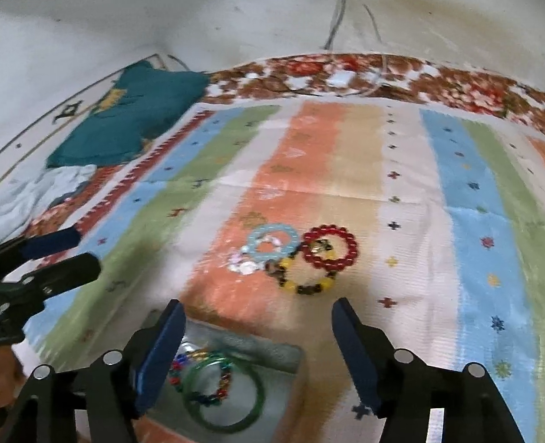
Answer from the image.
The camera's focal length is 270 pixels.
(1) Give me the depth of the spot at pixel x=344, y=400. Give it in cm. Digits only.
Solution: 18.1
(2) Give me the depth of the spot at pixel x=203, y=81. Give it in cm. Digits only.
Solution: 93.9
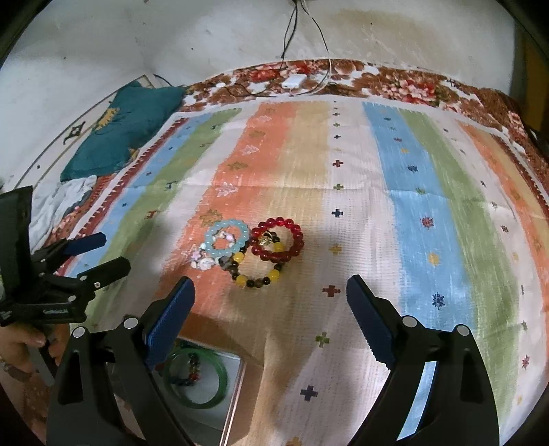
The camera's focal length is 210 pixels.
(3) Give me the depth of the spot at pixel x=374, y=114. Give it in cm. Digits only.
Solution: 46.6
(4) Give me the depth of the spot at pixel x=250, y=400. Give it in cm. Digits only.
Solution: 15.2
